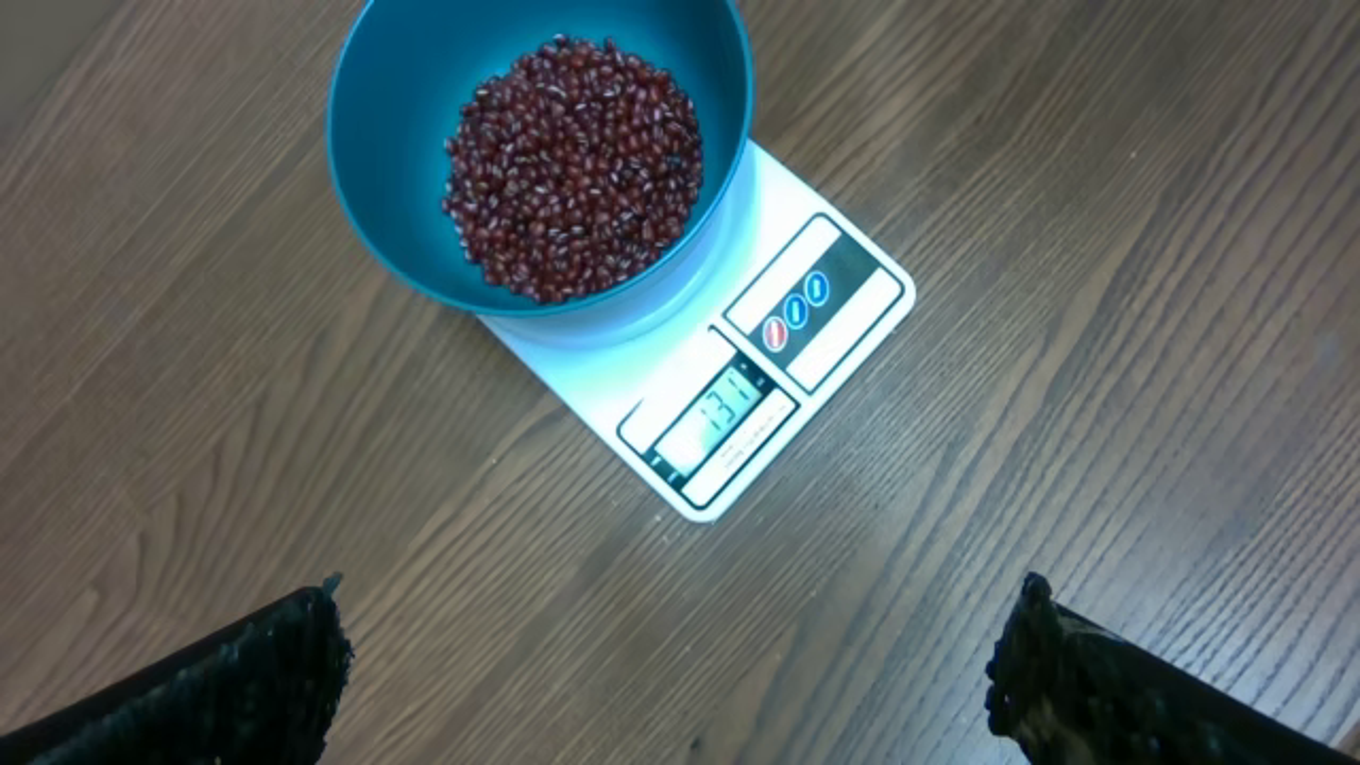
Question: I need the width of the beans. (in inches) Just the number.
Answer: 4.9

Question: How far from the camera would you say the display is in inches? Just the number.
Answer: 12.6

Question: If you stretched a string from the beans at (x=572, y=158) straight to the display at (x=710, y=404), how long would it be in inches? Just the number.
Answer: 5.0

